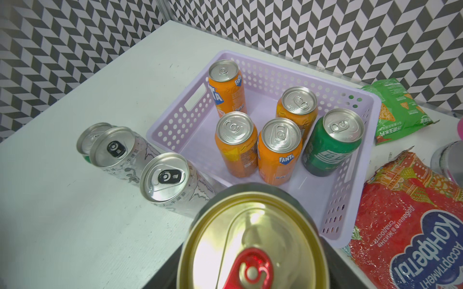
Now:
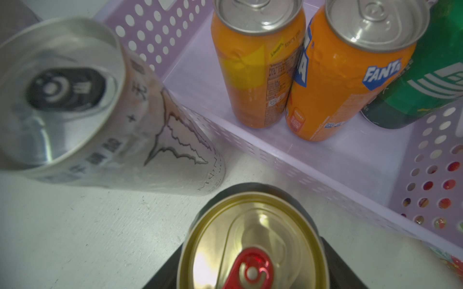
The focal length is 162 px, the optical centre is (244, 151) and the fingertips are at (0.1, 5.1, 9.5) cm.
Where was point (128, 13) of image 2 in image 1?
[170, 118]
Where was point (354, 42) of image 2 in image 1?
[272, 148]
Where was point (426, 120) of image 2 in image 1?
[339, 171]
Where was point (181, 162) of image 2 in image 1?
[200, 199]
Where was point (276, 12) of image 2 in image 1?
[241, 134]
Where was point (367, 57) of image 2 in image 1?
[278, 154]
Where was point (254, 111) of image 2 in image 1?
[238, 169]
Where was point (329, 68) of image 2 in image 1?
[266, 156]
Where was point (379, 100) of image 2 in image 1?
[308, 161]
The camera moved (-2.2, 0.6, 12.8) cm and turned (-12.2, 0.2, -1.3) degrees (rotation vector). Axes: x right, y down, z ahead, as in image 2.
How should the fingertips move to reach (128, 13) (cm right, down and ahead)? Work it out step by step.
Same point in image 1: (170, 118)
Lens distortion: small, but non-square pixels can throw off triangulation
Estimated depth ≈ 17.2 cm
Right of the camera ≈ -12.4 cm
Down from the camera ≈ -13.7 cm
From the fingertips = (right, down, depth) - fingertips = (-12.4, -13.7, 17.2) - (0.1, 5.1, 9.5) = (-12.5, -18.8, 7.7) cm
Would closing now pinch that exact spot? no
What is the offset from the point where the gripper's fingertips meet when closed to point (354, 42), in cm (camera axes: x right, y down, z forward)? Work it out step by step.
Same point in image 1: (272, 148)
Lens distortion: small
Corrected for the turn = (272, 148) rotated by (12.2, -0.2, 1.3) degrees = (273, 113)
Parallax in x = 273 - 354 = -81 px
Pixels from centre = 273 - 244 = 29 px
Depth = (focal length * move right - pixels from centre * move ahead) / parallax = (162 * (-2.2) - 29 * 12.8) / (-81) = (-356.4 - 371.2) / (-81) = -727.6 / (-81) = 9.0 cm
Right of the camera ≈ 6.1 cm
Down from the camera ≈ -5.7 cm
From the fingertips = (right, down, depth) - fingertips = (6.1, -5.7, 9.0) - (0.1, 5.1, 9.5) = (6.0, -10.8, -0.5) cm
Would closing now pinch that exact spot? no
